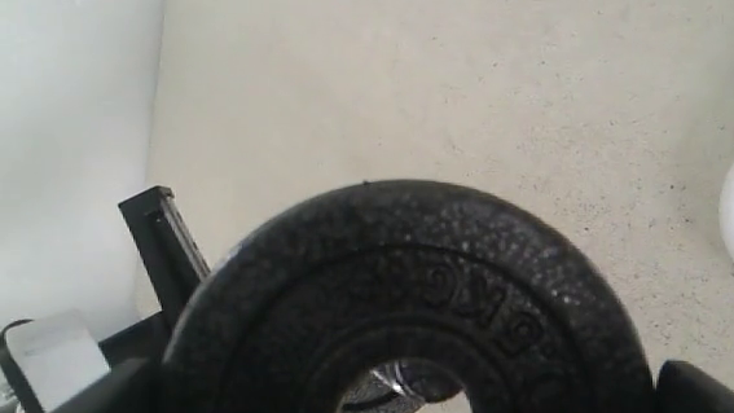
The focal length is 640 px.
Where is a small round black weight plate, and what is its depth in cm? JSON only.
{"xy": [369, 275], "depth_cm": 9.4}
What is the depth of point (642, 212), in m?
0.265
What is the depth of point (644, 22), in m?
0.266
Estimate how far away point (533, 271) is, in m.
0.095
